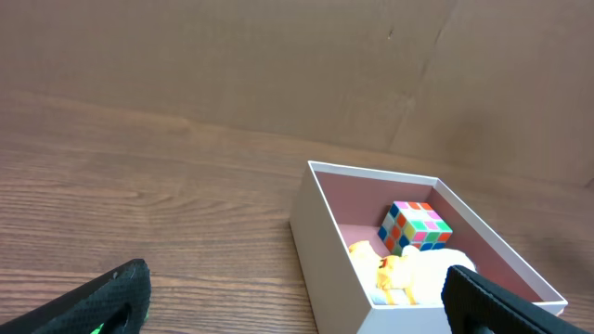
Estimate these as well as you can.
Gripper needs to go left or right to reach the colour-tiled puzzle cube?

Right, that's it.

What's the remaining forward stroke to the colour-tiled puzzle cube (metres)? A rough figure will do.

Approx. 0.21 metres.

